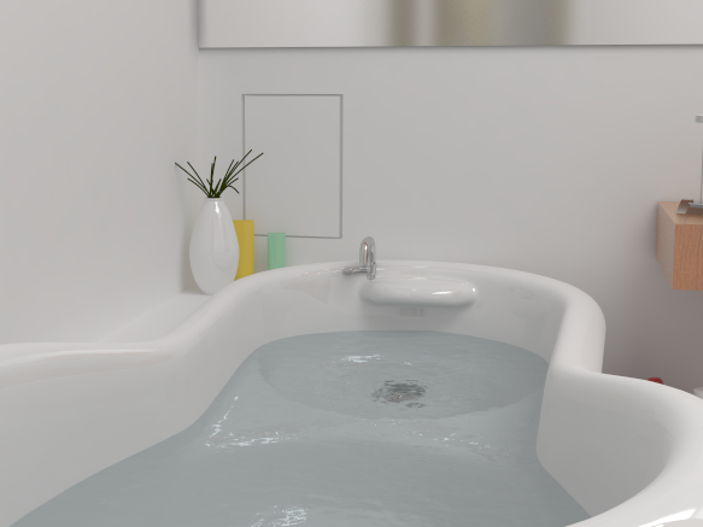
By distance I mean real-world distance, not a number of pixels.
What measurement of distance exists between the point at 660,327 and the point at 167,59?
1222mm

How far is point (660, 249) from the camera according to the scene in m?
2.26

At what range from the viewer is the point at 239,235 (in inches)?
98.1

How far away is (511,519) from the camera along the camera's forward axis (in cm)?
135

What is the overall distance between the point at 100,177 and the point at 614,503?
1.11 m

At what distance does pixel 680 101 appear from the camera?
2.30m

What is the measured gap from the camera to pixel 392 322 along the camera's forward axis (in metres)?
2.36

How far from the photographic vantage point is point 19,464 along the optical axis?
1.35m

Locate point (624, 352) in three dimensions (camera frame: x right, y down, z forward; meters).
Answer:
(0.60, 0.20, 2.41)

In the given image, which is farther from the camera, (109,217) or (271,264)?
(271,264)

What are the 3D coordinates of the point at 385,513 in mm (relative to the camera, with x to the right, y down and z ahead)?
(41, 312, 1361)

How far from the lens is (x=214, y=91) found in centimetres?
248

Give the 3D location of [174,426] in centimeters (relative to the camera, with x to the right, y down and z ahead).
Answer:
(-27, 25, 164)

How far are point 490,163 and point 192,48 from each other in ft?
2.38

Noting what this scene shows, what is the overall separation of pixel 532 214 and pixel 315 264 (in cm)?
50

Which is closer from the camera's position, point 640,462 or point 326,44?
point 640,462

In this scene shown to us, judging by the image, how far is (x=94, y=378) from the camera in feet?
4.89

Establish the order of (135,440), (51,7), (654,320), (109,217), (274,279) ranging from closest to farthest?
(135,440)
(51,7)
(109,217)
(274,279)
(654,320)

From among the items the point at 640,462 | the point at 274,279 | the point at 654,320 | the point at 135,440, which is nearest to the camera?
the point at 640,462

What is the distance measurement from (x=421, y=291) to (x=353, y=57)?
56 centimetres

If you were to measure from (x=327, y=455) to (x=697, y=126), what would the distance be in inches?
47.4

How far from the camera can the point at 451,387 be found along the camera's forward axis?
191cm
